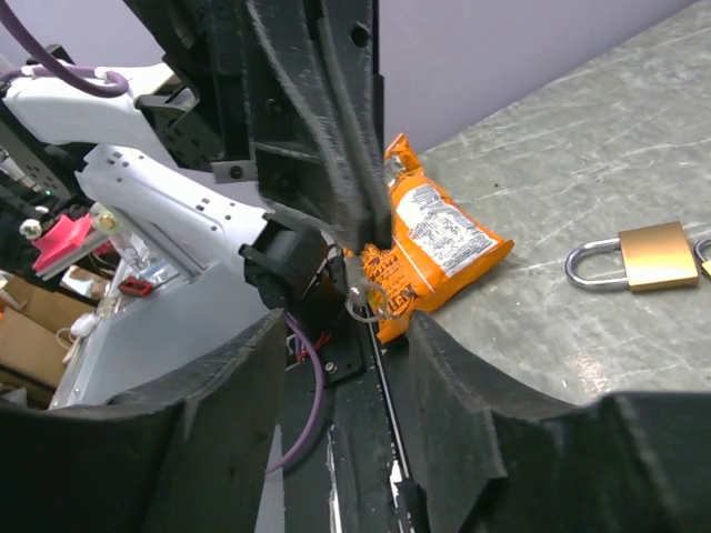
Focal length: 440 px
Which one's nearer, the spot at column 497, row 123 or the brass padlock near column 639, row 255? the brass padlock near column 639, row 255
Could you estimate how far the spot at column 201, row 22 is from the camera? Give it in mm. 222 millimetres
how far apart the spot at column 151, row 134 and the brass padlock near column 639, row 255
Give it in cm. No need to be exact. 42 centimetres
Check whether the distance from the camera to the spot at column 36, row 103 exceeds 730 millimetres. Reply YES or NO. NO
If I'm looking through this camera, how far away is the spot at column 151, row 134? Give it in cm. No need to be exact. 32 centimetres
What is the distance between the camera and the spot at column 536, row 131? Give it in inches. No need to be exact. 24 inches
